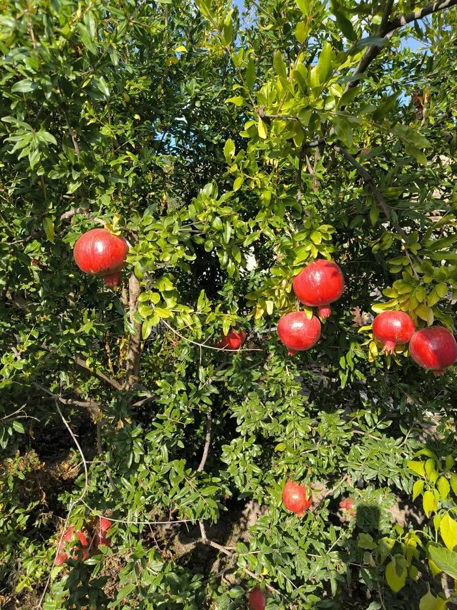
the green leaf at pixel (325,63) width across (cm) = 2
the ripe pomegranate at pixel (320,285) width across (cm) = 9
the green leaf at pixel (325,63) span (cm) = 6
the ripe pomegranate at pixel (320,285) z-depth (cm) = 81
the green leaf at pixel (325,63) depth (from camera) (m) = 0.66
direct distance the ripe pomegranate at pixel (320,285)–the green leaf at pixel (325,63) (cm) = 35
